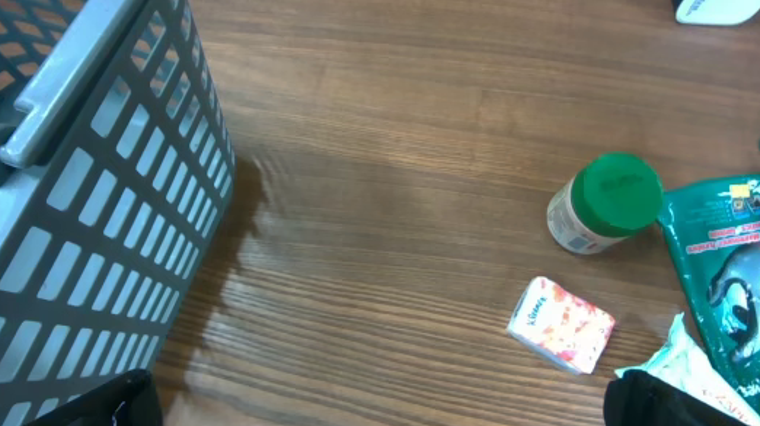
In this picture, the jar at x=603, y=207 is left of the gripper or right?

Right!

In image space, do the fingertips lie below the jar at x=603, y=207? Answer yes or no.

Yes.

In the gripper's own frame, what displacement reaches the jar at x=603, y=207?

0.167 m right / 0.076 m down / 0.268 m forward.

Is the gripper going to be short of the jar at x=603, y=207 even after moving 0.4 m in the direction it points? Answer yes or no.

No.

